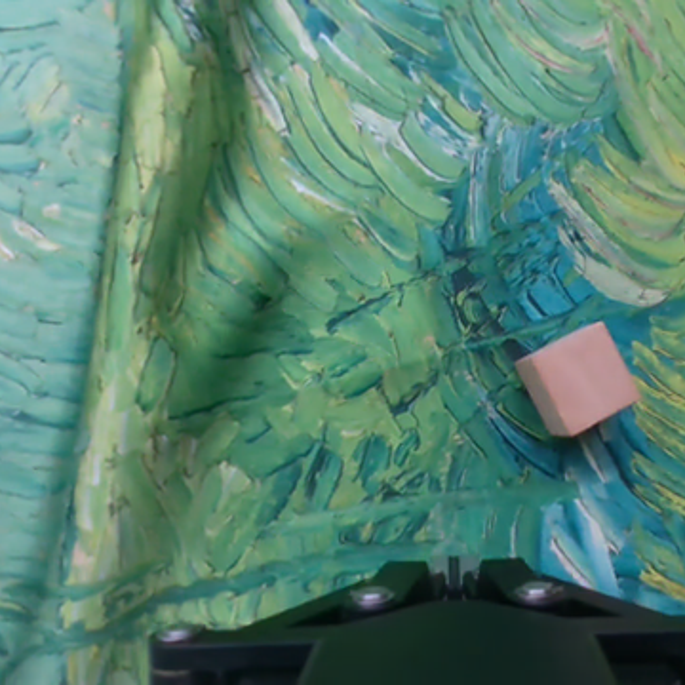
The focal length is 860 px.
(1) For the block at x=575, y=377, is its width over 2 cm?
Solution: yep
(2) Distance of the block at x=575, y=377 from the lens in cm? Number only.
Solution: 29.6
